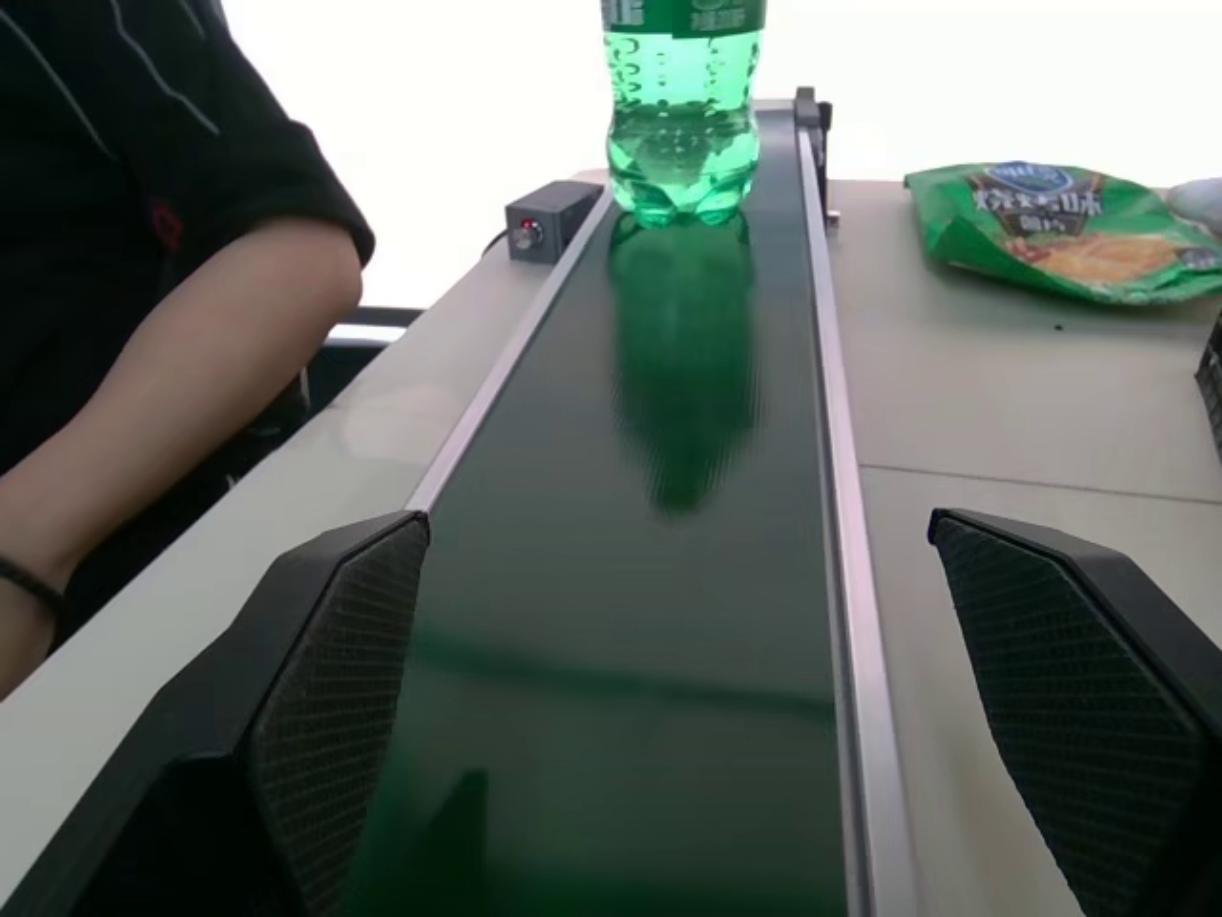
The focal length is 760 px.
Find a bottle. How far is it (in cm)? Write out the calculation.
Position in the image: (680, 115)
Endpoints: (613, 113), (753, 113)
Apparent size = 753 - 613 = 140 px
True size: about 5.6 cm
Distance from the camera = focal length * true size / apparent size = 760 * 5.6 / 140 = 30.4 cm
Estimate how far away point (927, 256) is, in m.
0.430
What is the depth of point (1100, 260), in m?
0.374
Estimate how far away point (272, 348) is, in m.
0.435
